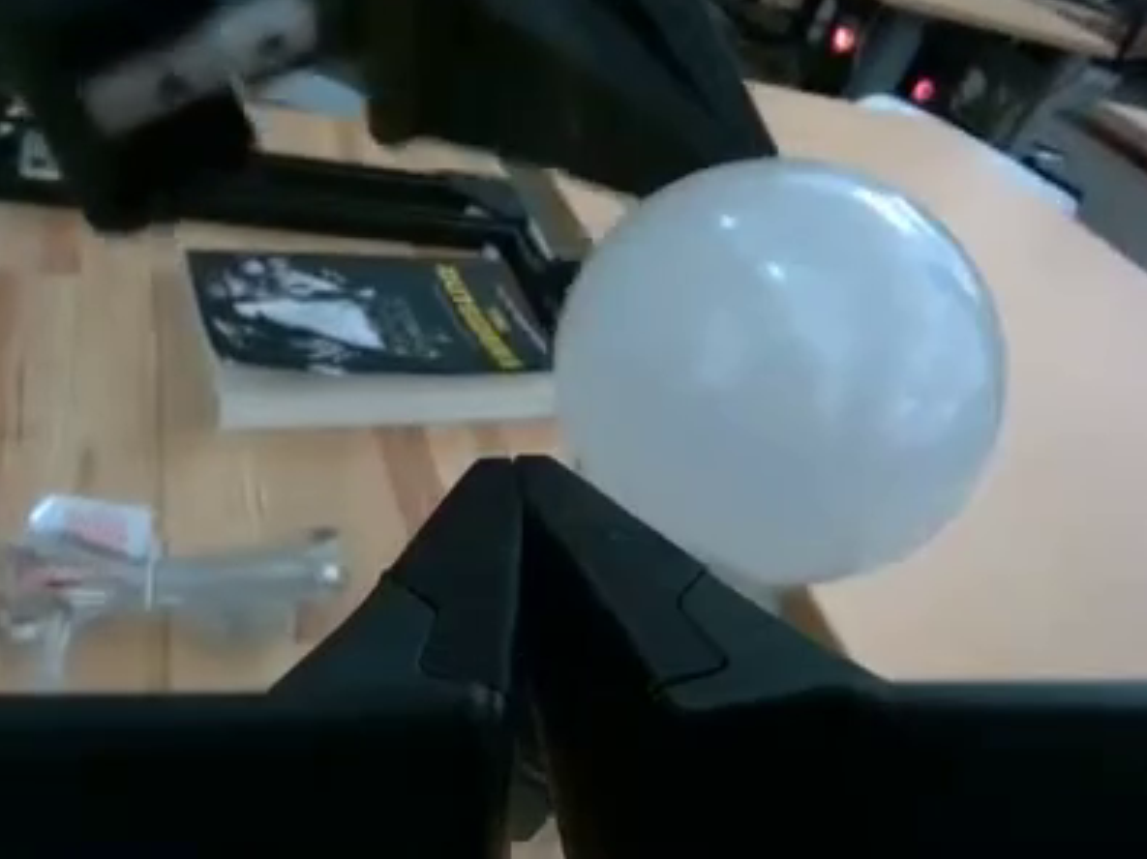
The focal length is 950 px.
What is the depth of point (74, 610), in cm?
37.2
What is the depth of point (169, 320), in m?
0.526
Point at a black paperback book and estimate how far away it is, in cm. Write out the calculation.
Pixel: (332, 314)
Opposite edges: (197, 310), (528, 317)
Span in pixels = √((528 - 197)² + (317 - 310)²) = 331 px
Physical span ≈ 20.0 cm
Distance = focal length × physical span / span in pixels = 950 × 20.0 / 331 = 57.4 cm
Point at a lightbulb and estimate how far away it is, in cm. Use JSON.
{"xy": [779, 332], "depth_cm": 12.6}
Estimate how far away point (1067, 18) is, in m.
2.449
